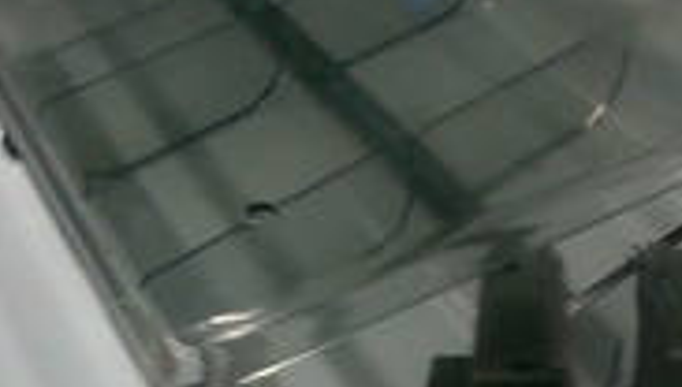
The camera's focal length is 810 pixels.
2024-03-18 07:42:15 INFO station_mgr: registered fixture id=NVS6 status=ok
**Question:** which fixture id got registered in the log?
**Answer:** The registered fixture id is NVS6.

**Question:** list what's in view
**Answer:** A clear plastic tray or box with curved dark lines and a dark strip, a small round hole or spot in it, and dark gripper fingers at the lower right.

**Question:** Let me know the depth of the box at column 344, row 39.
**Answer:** ~22.5 cm.

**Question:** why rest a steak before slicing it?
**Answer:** Resting lets the juices settle back into the meat so less runs out when you cut it.

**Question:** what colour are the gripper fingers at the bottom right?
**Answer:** Black or dark grey.

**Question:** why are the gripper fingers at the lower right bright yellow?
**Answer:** They aren't, they're dark.

